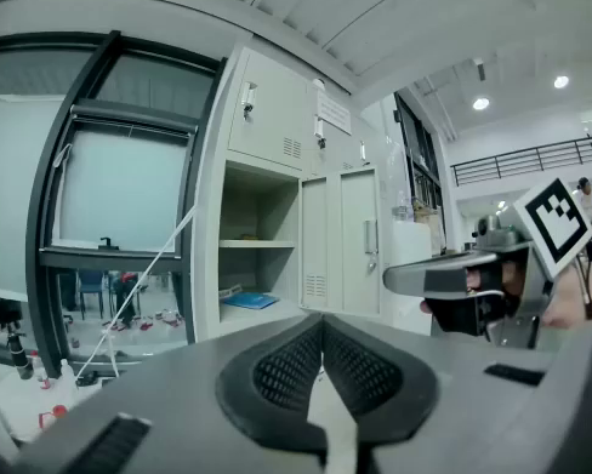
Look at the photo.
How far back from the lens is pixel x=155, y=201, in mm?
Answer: 971 millimetres.
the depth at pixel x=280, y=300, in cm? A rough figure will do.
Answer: 66 centimetres.
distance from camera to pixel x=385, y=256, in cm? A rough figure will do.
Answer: 45 centimetres.
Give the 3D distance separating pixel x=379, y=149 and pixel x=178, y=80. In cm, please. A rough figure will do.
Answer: 155 centimetres.
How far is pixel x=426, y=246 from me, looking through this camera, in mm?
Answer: 1063 millimetres.
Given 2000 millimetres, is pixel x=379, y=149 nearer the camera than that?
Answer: Yes.
